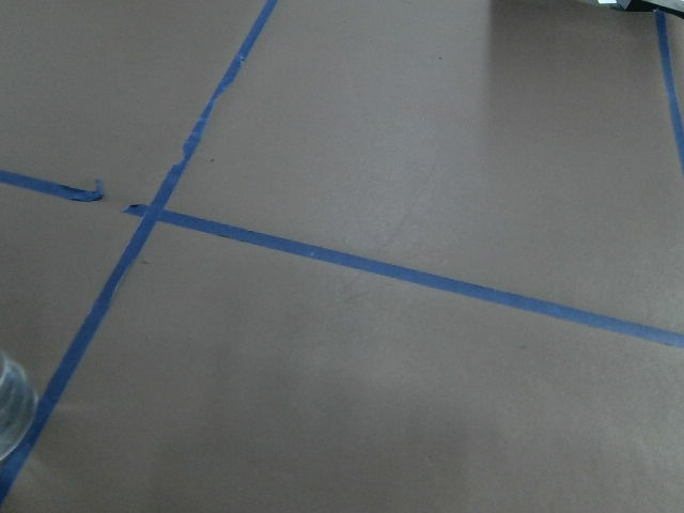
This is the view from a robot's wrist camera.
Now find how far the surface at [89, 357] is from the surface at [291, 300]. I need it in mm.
122 millimeters
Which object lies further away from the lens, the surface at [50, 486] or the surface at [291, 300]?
The surface at [291, 300]
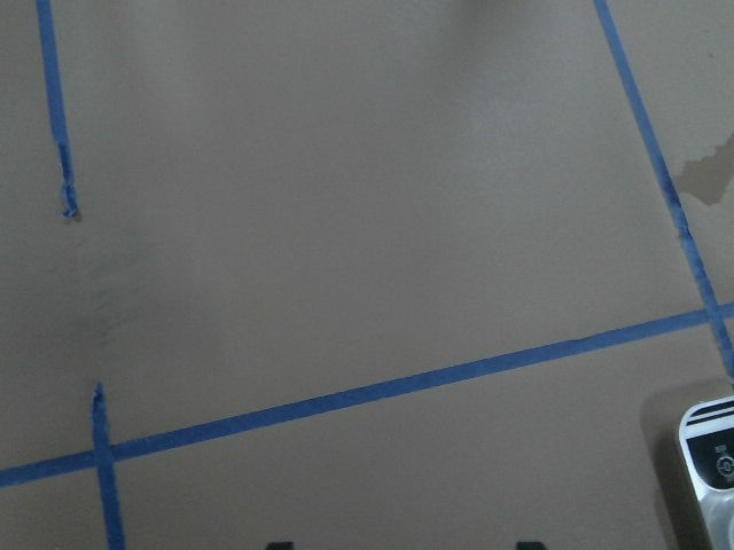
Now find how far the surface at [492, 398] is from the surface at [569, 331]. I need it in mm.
69 millimeters
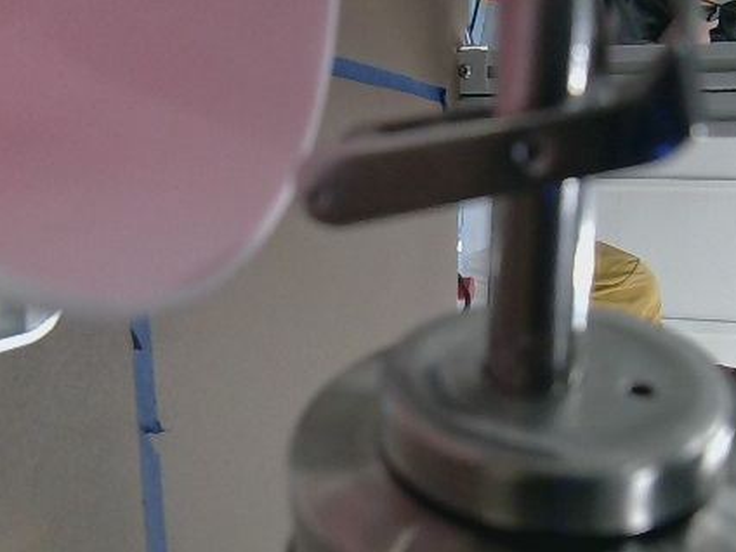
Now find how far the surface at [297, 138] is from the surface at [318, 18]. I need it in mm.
15 millimeters
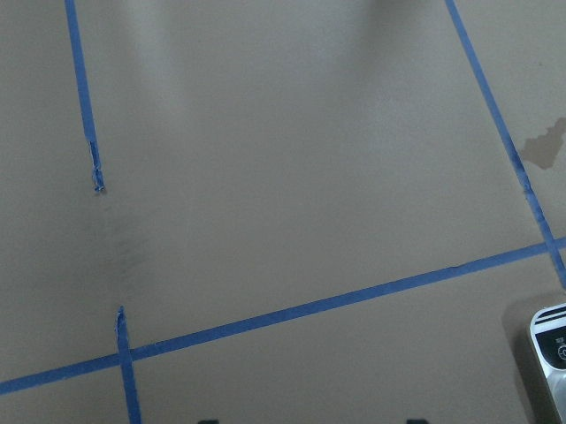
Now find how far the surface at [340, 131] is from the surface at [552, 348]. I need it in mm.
270 millimeters
